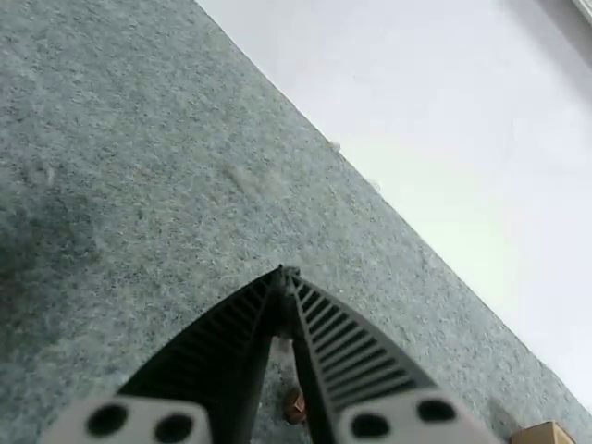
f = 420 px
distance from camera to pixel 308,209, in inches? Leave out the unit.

14.0

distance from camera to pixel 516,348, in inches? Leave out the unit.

19.0

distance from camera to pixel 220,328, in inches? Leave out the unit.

4.1

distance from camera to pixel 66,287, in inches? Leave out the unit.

7.5

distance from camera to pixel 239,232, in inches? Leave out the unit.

11.1

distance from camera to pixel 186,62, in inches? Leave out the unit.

13.9

